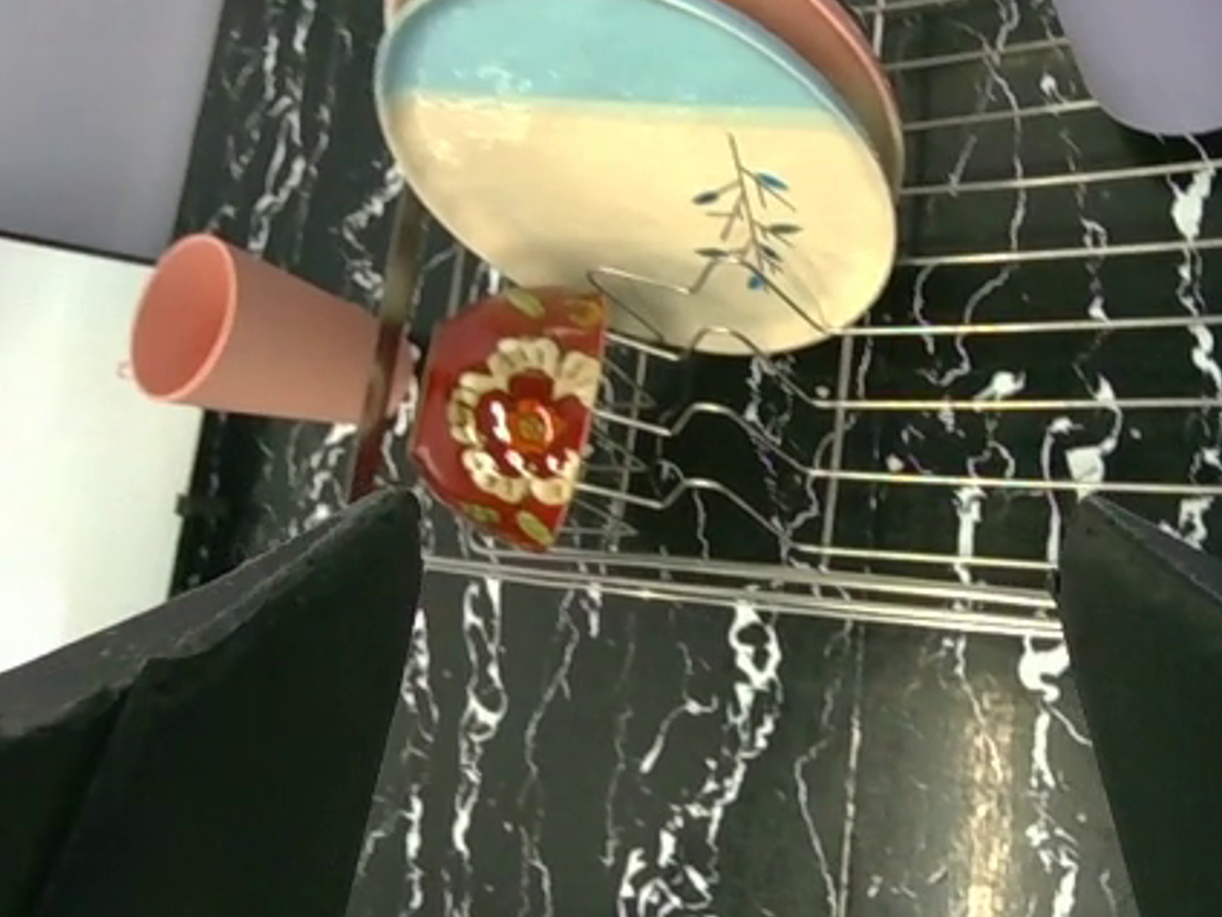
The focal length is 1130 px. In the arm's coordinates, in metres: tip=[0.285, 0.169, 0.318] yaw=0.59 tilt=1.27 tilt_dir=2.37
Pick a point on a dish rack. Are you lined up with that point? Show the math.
Dish rack: pixel (892, 474)
Where the gripper would land, going straight down: (1218, 673)
Error right in the picture ~ -0.117 m
Error up in the picture ~ 0.086 m
Picture right, in the arm's axes = (cos(yaw), sin(yaw)) = (cos(0.59), sin(0.59)) = (0.831, 0.556)
Picture up, in the arm's axes = (-sin(yaw), cos(yaw)) = (-0.556, 0.831)
Move = error right * picture right + error up * picture up = -0.117 * (0.831, 0.556) + 0.086 * (-0.556, 0.831) = (-0.145, 0.006) m
Goal = tip + move = (0.285, 0.169) + (-0.145, 0.006) = (0.140, 0.175) m
Distance to move = sqrt((-0.145)**2 + 0.006**2) = 0.145 m
Lined up (within 0.02 m)? 0.145 >= 0.02, so no
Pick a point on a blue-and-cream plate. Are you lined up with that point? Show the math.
Blue-and-cream plate: pixel (598, 122)
Where the gripper would land, going straight down: (1218, 673)
Error right in the picture ~ -0.159 m
Error up in the picture ~ 0.194 m
Picture right, in the arm's axes = (cos(yaw), sin(yaw)) = (cos(0.59), sin(0.59)) = (0.831, 0.556)
Picture up, in the arm's axes = (-sin(yaw), cos(yaw)) = (-0.556, 0.831)
Move = error right * picture right + error up * picture up = -0.159 * (0.831, 0.556) + 0.194 * (-0.556, 0.831) = (-0.240, 0.073) m
Goal = tip + move = (0.285, 0.169) + (-0.240, 0.073) = (0.045, 0.242) m
Distance to move = sqrt((-0.240)**2 + 0.073**2) = 0.251 m
Lined up (within 0.02 m)? 0.251 >= 0.02, so no
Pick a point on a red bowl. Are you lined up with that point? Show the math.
Red bowl: pixel (514, 364)
Where the gripper would land, going straight down: (1218, 673)
Error right in the picture ~ -0.215 m
Error up in the picture ~ 0.117 m
Picture right, in the arm's axes = (cos(yaw), sin(yaw)) = (cos(0.59), sin(0.59)) = (0.831, 0.556)
Picture up, in the arm's axes = (-sin(yaw), cos(yaw)) = (-0.556, 0.831)
Move = error right * picture right + error up * picture up = -0.215 * (0.831, 0.556) + 0.117 * (-0.556, 0.831) = (-0.244, -0.022) m
Goal = tip + move = (0.285, 0.169) + (-0.244, -0.022) = (0.041, 0.147) m
Distance to move = sqrt((-0.244)**2 + (-0.022)**2) = 0.245 m
Lined up (within 0.02 m)? 0.245 >= 0.02, so no
